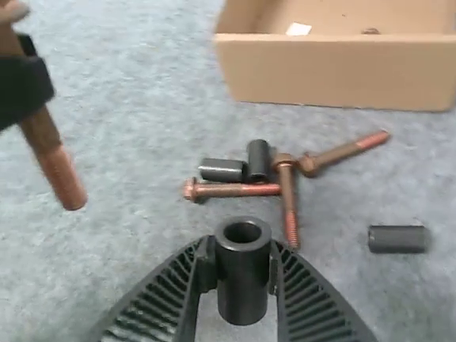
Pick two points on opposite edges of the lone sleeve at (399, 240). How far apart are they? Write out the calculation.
Real span ≈ 1.7 cm
Edges: (399, 226), (399, 252)
Span in pixels = 252 − 226 = 26 px
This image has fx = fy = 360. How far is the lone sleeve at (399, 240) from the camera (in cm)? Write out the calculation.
Distance = focal length × real span ÷ span in pixels = 360 × 1.7 ÷ 26 = 23.5 cm
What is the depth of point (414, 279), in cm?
22.7
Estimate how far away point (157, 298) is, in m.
0.092
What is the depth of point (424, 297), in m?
0.221
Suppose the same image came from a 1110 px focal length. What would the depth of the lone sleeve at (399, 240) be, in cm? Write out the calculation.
Distance = focal length × real span ÷ span in pixels = 1110 × 1.7 ÷ 26 = 72.6 cm
